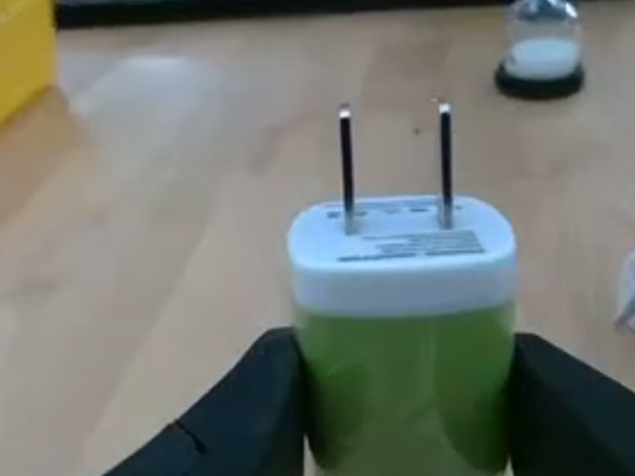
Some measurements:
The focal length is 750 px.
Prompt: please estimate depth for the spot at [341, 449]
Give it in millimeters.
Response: 99 millimeters

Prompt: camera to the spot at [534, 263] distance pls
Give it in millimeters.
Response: 261 millimeters

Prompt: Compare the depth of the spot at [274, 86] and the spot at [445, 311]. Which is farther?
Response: the spot at [274, 86]

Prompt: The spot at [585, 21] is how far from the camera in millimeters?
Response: 453 millimeters

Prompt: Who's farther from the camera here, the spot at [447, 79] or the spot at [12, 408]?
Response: the spot at [447, 79]

